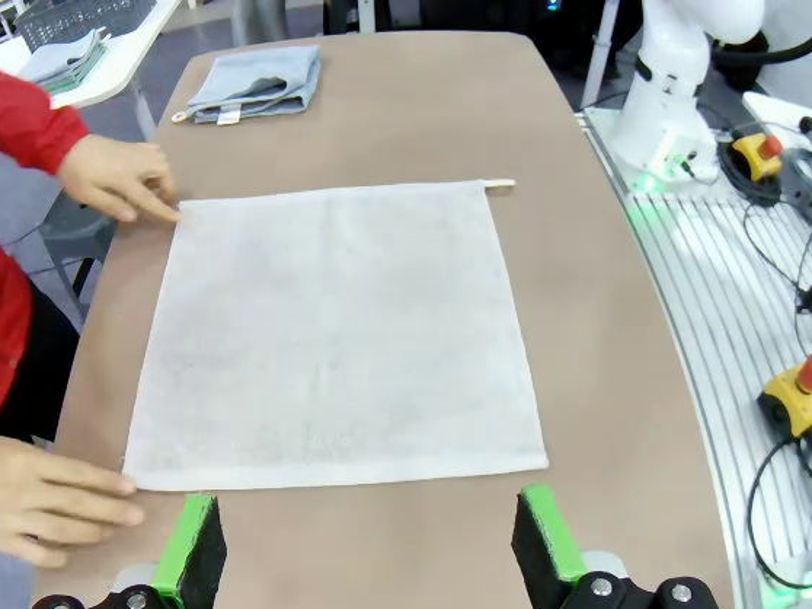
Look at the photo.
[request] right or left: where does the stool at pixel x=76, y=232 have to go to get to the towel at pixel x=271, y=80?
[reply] Right
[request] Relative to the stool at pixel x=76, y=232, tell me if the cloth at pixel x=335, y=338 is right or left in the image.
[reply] Right
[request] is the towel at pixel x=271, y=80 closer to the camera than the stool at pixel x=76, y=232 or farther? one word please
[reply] Closer
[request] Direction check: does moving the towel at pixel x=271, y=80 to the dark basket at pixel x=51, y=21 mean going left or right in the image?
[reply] Left
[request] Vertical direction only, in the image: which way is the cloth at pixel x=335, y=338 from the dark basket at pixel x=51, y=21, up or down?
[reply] Down
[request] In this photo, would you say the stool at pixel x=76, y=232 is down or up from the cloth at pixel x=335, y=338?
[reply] Up
